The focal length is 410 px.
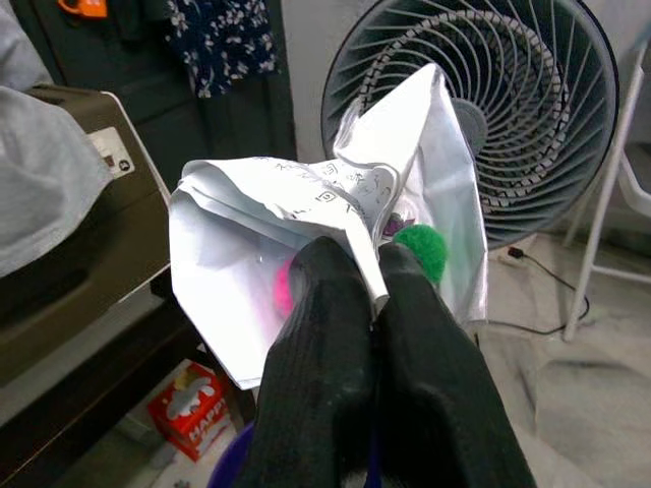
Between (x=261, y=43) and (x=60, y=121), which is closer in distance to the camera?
(x=60, y=121)

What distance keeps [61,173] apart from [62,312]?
5.28 inches

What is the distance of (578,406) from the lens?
0.872 m

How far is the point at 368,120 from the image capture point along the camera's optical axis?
0.401 feet

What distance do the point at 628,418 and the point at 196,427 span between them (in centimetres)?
86.9

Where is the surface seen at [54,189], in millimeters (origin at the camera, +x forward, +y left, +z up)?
(350, 225, 47)

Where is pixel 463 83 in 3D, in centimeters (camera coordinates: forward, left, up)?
(36.8, -12.6, 14.3)

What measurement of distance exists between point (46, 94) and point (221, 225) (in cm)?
47.5

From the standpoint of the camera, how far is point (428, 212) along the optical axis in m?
0.137

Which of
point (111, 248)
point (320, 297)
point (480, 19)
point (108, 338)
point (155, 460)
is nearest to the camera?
point (320, 297)

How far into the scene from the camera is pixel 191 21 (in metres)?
0.936

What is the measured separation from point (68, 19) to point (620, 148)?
119.3 centimetres

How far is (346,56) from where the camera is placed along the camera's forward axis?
0.387m

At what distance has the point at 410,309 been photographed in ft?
0.220

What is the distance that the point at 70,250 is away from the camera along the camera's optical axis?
1.296 feet

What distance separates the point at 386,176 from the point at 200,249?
5.4cm

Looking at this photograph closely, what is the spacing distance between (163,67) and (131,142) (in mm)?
667

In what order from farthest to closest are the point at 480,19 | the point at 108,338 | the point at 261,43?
the point at 261,43, the point at 108,338, the point at 480,19

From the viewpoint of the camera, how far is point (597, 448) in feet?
2.662

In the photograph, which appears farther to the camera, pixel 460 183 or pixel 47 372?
pixel 47 372

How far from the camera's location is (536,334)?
3.340 feet

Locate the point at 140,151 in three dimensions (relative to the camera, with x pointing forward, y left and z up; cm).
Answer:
(46.3, 20.2, 10.3)
